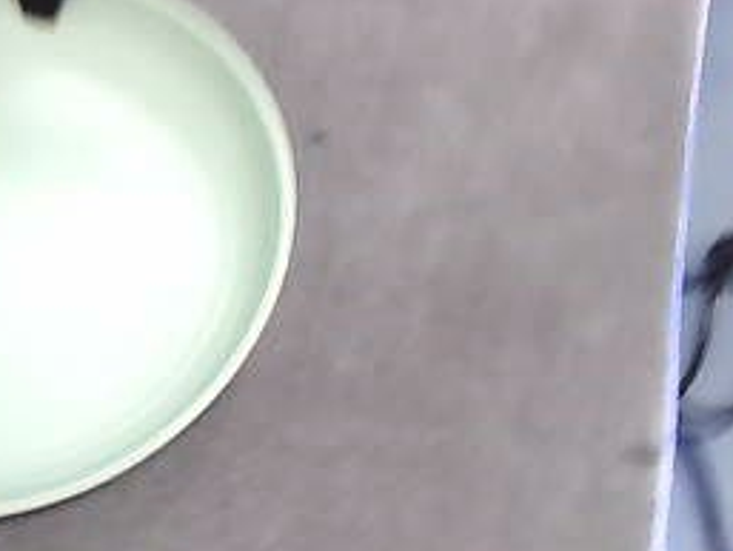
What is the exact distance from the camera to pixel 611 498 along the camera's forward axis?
386mm

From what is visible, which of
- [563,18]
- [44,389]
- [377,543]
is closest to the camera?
[377,543]

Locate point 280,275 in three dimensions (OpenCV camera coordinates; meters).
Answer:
(-0.028, 0.000, 0.429)

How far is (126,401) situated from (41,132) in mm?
116

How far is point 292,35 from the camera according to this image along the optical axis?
49.1 cm

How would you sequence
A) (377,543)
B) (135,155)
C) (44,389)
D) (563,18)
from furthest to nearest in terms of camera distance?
1. (563,18)
2. (135,155)
3. (44,389)
4. (377,543)

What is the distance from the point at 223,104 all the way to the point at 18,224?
0.085 meters

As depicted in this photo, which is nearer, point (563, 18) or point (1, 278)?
point (1, 278)

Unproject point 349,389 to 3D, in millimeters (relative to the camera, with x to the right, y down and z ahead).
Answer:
(-5, 36, 407)

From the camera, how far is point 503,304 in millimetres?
425

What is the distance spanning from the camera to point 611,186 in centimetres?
45.0

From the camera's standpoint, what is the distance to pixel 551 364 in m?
0.412

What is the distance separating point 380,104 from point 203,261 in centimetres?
9.0

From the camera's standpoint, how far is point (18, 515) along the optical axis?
0.384m

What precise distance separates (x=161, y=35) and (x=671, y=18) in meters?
0.187

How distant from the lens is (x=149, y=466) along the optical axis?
15.49 inches

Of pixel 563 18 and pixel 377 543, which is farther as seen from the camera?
pixel 563 18

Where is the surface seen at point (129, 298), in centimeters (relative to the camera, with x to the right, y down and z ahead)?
(-7.8, 0.7, 42.7)

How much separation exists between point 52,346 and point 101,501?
0.190 ft

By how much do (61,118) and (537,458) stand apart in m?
0.211

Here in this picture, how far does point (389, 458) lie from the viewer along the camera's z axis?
1.293ft

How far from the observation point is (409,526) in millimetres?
382

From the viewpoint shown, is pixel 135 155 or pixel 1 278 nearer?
pixel 1 278
